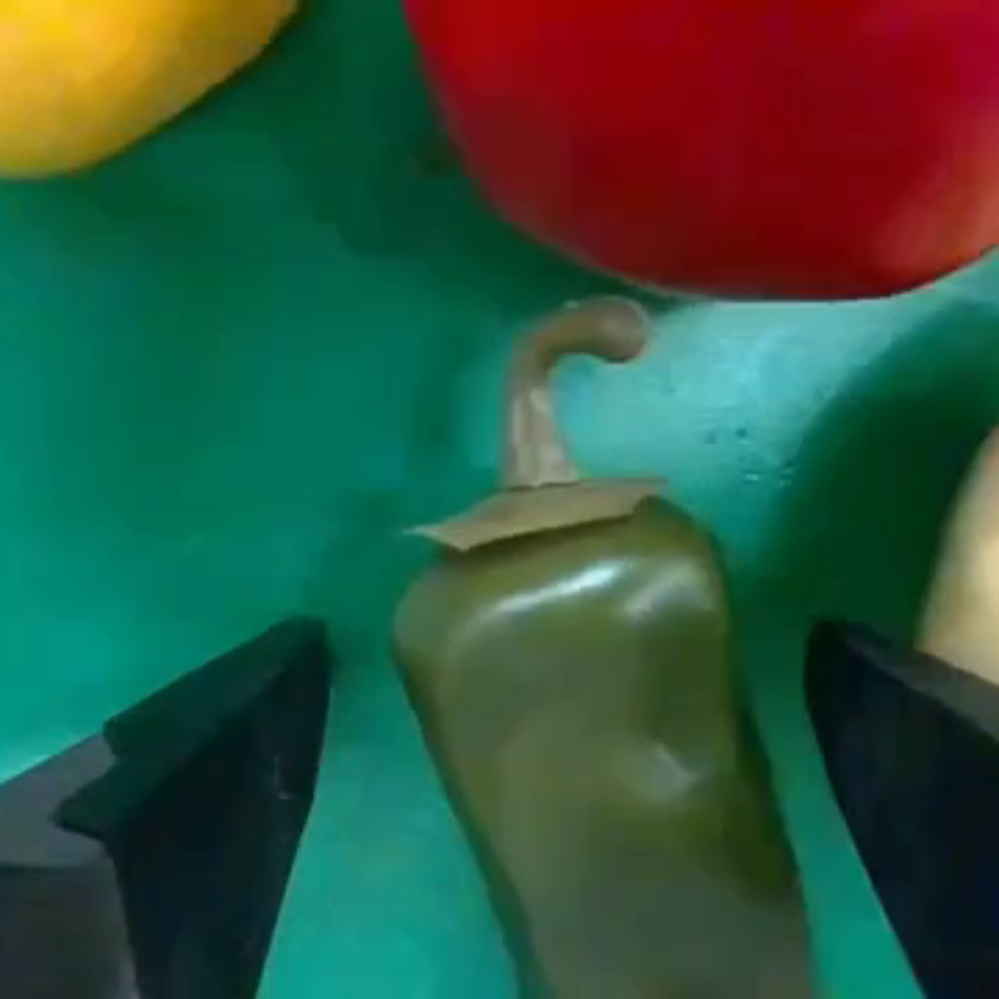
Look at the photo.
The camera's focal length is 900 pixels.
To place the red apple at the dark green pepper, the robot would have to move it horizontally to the left in the image.
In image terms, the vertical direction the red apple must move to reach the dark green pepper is down.
